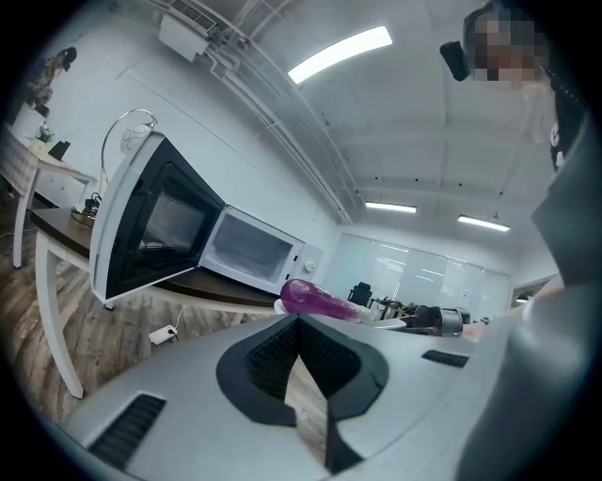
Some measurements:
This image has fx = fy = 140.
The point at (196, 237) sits 363 mm from the camera.
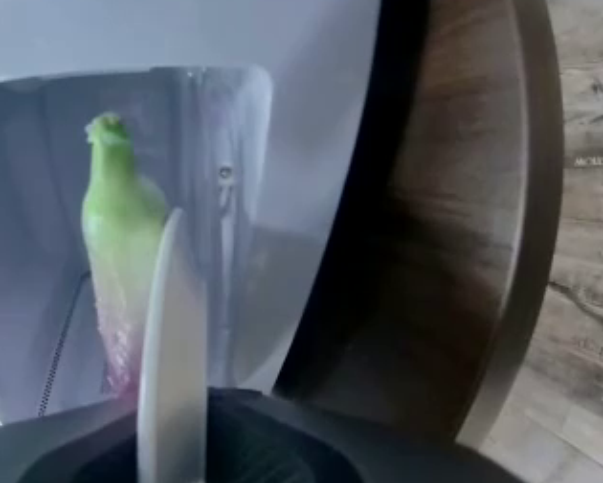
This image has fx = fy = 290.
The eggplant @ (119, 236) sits 84 mm from the camera.
